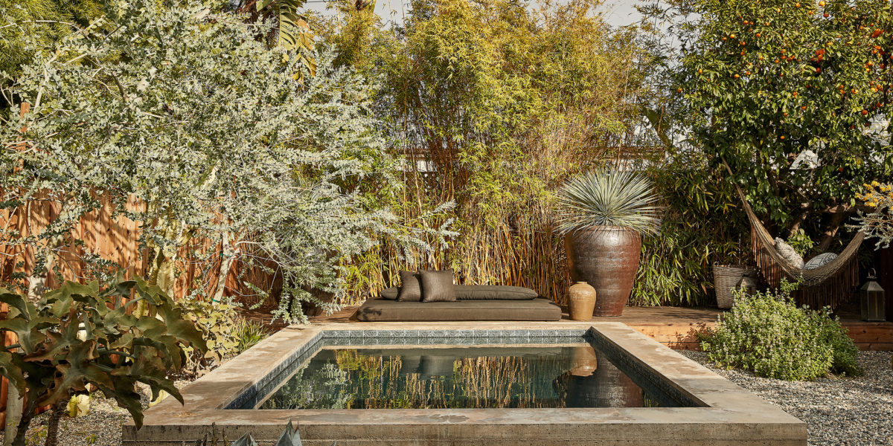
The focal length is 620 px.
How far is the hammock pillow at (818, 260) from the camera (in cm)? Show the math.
Edges: (803, 267), (835, 253)
Real span ≈ 34.5 cm
Span in the image = √((835 - 803)² + (267 - 253)²) = 35 px
Depth = focal length × real span / span in the image = 620 × 34.5 / 35 = 611.1 cm
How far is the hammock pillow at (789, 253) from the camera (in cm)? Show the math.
Edges: (774, 240), (803, 266)
Real span ≈ 37.8 cm
Span in the image = √((803 - 774)² + (266 - 240)²) = 39 px
Depth = focal length × real span / span in the image = 620 × 37.8 / 39 = 600.9 cm
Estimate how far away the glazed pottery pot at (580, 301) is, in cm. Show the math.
Edges: (582, 281), (582, 321)
Real span ≈ 38.0 cm
Span in the image = 321 - 281 = 40 px
Depth = focal length × real span / span in the image = 620 × 38.0 / 40 = 589.0 cm
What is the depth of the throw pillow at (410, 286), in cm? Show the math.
Edges: (408, 271), (408, 301)
Real span ≈ 30.3 cm
Span in the image = 301 - 271 = 30 px
Depth = focal length × real span / span in the image = 620 × 30.3 / 30 = 626.2 cm
